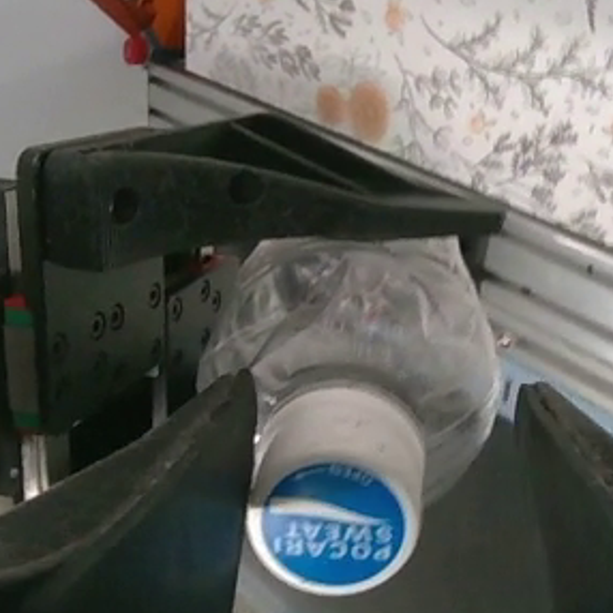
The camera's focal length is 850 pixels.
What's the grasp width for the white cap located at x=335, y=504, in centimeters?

2.7 centimetres.

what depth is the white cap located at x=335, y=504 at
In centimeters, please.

13.6 centimetres.

